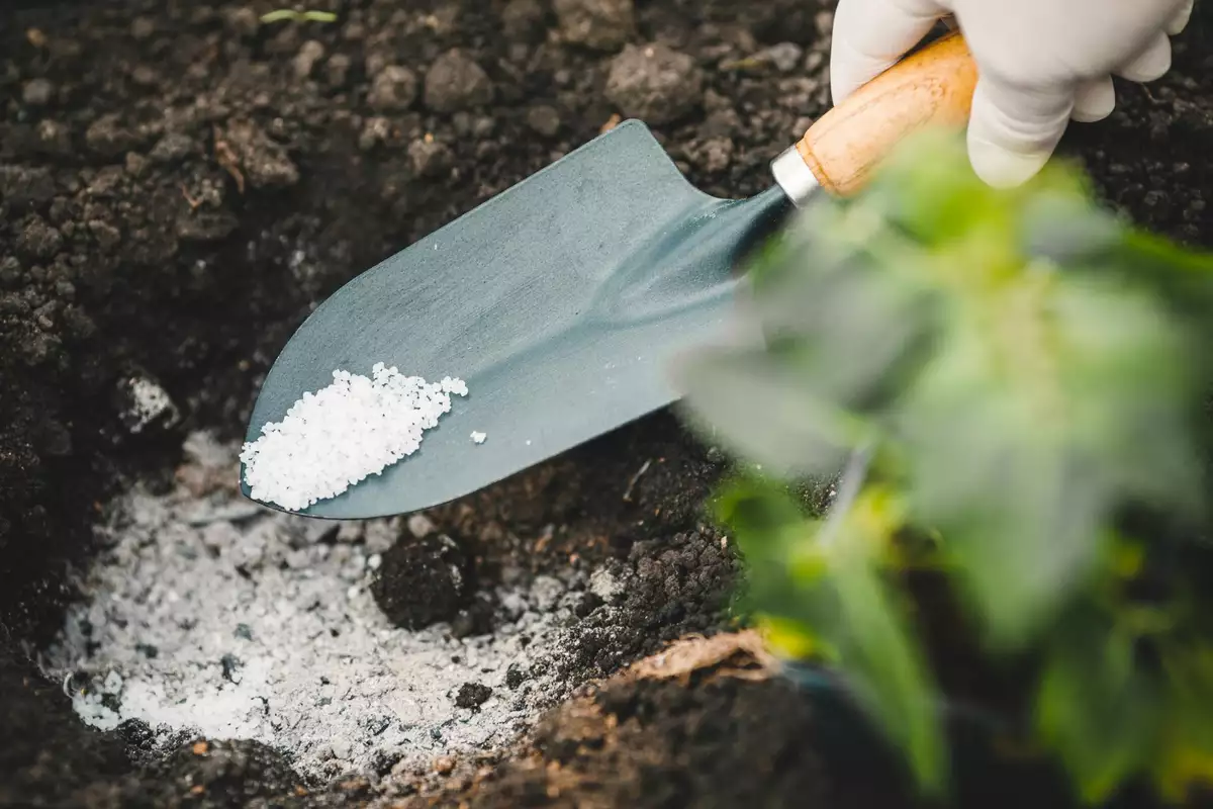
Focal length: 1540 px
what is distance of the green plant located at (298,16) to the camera 48 cm.
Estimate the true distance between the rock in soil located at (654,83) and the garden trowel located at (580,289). 8 cm.
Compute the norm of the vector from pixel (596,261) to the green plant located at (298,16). 13 cm.
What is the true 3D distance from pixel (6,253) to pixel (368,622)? 15 cm.
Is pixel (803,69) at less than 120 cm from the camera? Yes.
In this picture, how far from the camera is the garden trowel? 43 cm.
